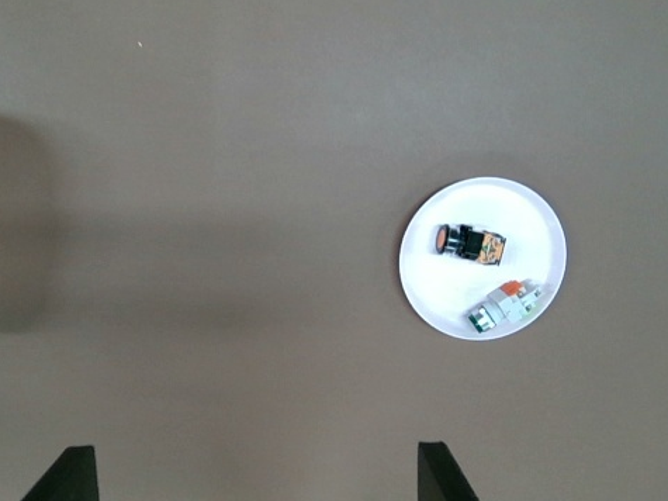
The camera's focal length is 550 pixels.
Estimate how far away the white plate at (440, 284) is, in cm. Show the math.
Real span ≈ 18.4 cm
Edges: (400, 258), (566, 258)
Apparent span = 566 − 400 = 166 px
Depth = focal length × real span ÷ apparent span = 550 × 18.4 ÷ 166 = 61.0 cm
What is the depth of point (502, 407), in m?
0.653
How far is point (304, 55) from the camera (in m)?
0.588
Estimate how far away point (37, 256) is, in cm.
64.0
